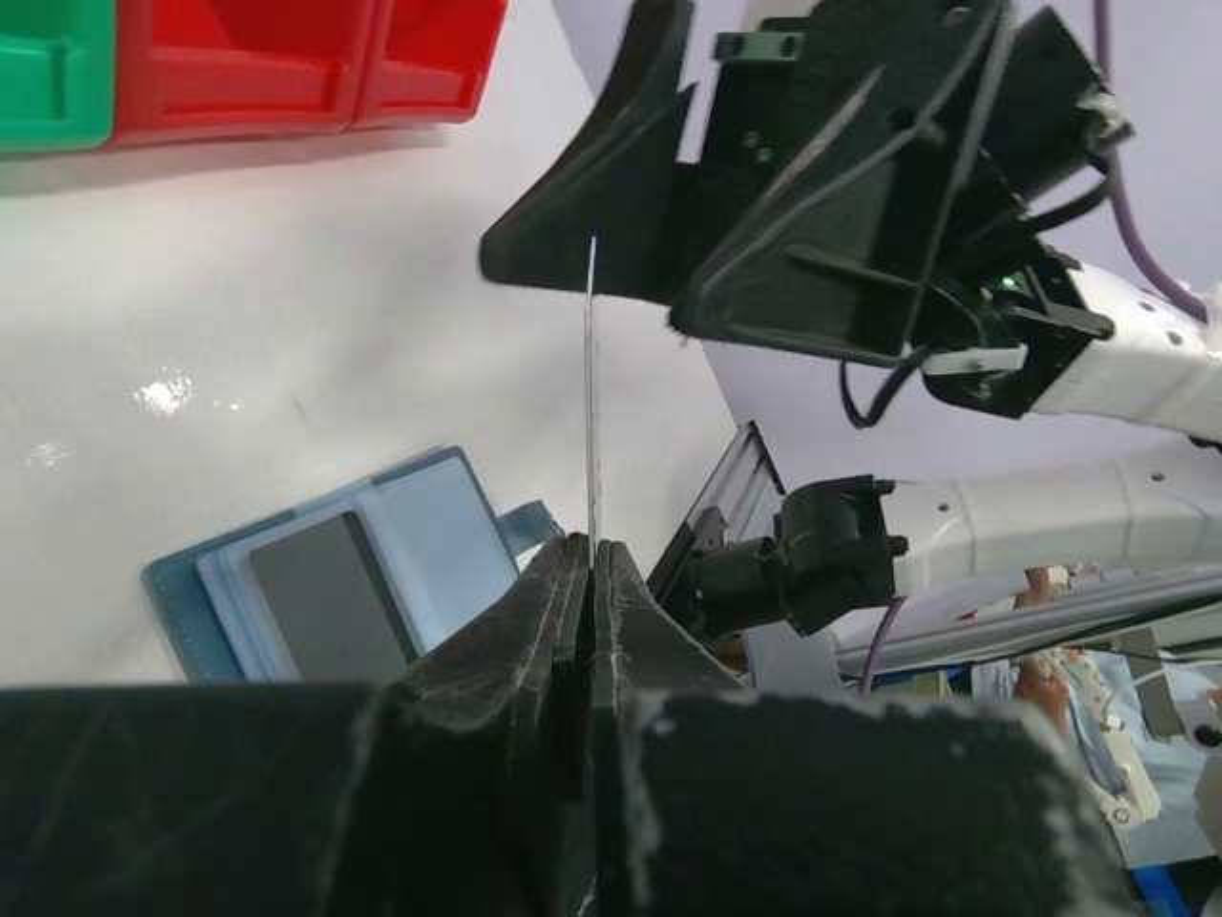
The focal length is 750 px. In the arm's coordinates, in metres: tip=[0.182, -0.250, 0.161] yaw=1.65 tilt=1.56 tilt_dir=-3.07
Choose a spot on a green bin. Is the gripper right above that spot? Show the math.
Green bin: pixel (58, 42)
Going straight down, the gripper lands at: (157, 691)
Error right in the image ~ -0.114 m
Error up in the image ~ 0.133 m
Image right, in the arm's axes = (cos(yaw), sin(yaw)) = (cos(1.65), sin(1.65)) = (-0.079, 0.997)
Image up, in the arm's axes = (-sin(yaw), cos(yaw)) = (-0.997, -0.079)
Move = error right * image right + error up * image up = -0.114 * (-0.079, 0.997) + 0.133 * (-0.997, -0.079) = (-0.124, -0.124) m
New position = tip + move = (0.182, -0.250) + (-0.124, -0.124) = (0.058, -0.374) m
Distance to move = sqrt((-0.124)**2 + (-0.124)**2) = 0.175 m
Lined up (within 0.02 m)? 0.175 >= 0.02, so no
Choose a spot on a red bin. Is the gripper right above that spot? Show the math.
Red bin: pixel (210, 67)
Going straight down, the gripper lands at: (157, 691)
Error right in the image ~ -0.085 m (as if seen from straight overhead; perspective puts the point's pixel right of the landing spot)
Error up in the image ~ 0.176 m
Image right, in the arm's axes = (cos(yaw), sin(yaw)) = (cos(1.65), sin(1.65)) = (-0.079, 0.997)
Image up, in the arm's axes = (-sin(yaw), cos(yaw)) = (-0.997, -0.079)
Move = error right * image right + error up * image up = -0.085 * (-0.079, 0.997) + 0.176 * (-0.997, -0.079) = (-0.169, -0.099) m
New position = tip + move = (0.182, -0.250) + (-0.169, -0.099) = (0.013, -0.349) m
Distance to move = sqrt((-0.169)**2 + (-0.099)**2) = 0.196 m
Lined up (within 0.02 m)? 0.196 >= 0.02, so no
